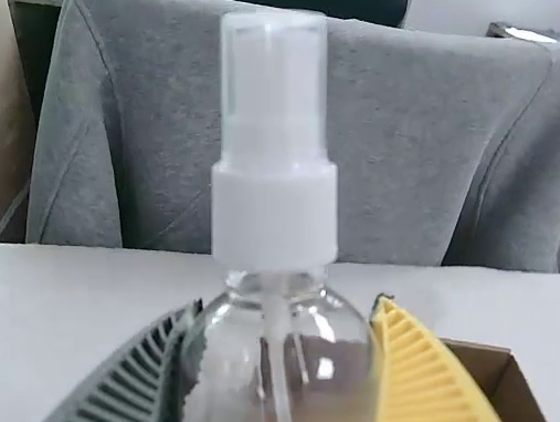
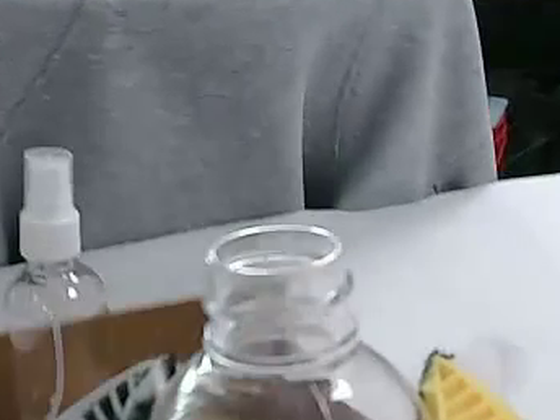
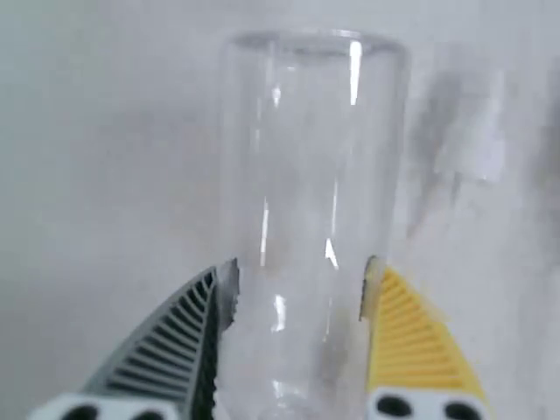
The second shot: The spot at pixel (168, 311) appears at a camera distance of 14 in.
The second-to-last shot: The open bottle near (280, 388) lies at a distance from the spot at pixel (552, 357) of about 13 in.
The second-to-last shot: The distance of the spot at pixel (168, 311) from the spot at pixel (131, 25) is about 8 in.
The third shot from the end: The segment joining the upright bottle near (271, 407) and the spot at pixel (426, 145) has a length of 15 in.
